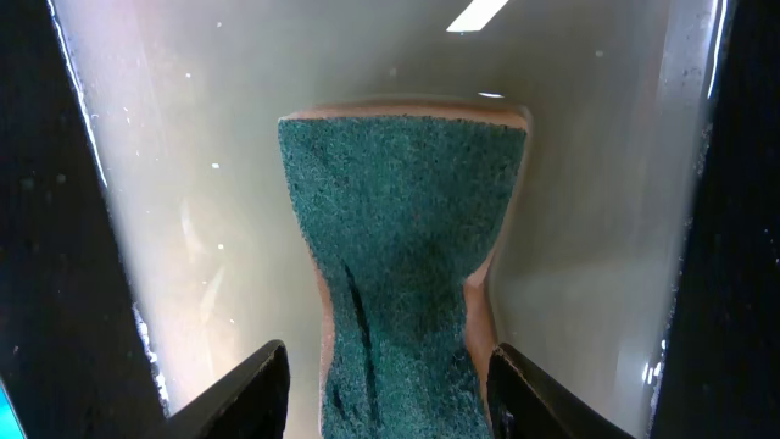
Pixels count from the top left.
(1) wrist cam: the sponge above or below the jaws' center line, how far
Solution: up by 4.6 centimetres
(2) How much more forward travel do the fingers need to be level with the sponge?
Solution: ~0.6 centimetres
